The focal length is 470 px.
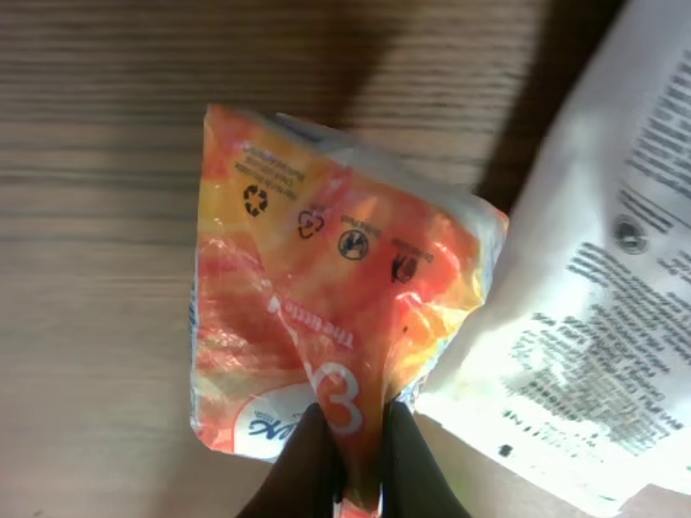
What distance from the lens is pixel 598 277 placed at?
0.316 feet

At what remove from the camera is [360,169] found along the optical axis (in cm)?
8.1

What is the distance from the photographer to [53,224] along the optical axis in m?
0.132

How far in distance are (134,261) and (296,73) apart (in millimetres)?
76

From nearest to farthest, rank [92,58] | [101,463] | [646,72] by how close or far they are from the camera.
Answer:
[646,72]
[92,58]
[101,463]

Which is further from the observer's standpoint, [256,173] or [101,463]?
[101,463]

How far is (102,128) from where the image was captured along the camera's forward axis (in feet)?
0.366

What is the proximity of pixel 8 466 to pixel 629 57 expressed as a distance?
12.03 inches

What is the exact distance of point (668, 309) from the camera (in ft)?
0.294

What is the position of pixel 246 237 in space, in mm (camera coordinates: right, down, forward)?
(-18, -4, 88)

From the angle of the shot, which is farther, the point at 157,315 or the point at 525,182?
the point at 157,315

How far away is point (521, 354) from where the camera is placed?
0.116m

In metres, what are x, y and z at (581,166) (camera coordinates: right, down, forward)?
(0.046, -0.018, 0.091)

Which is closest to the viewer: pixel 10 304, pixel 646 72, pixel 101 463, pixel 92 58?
pixel 646 72

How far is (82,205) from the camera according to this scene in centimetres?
12.7

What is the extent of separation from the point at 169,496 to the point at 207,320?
0.673ft

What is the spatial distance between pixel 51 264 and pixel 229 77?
0.085 metres

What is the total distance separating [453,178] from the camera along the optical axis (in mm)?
116

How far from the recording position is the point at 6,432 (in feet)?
0.706

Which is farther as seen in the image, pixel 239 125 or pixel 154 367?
pixel 154 367

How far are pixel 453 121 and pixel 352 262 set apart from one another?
0.049m

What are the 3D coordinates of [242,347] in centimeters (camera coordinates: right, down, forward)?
(-2.1, 1.8, 9.7)

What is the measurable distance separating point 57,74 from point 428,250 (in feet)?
0.297
